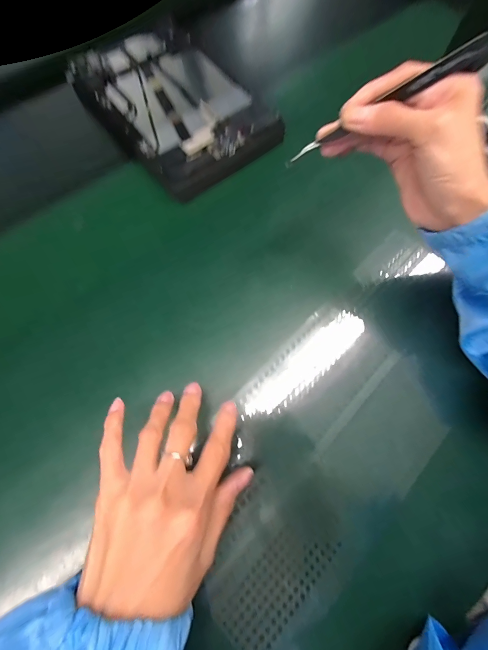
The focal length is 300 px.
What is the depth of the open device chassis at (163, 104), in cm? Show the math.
Opposite edges: (90, 50), (228, 177)
True span ≈ 22.6 cm
Span in pixels = √((228 − 90)² + (177 − 50)²) = 188 px
Depth = focal length × true span / span in pixels = 300 × 22.6 / 188 = 36.1 cm
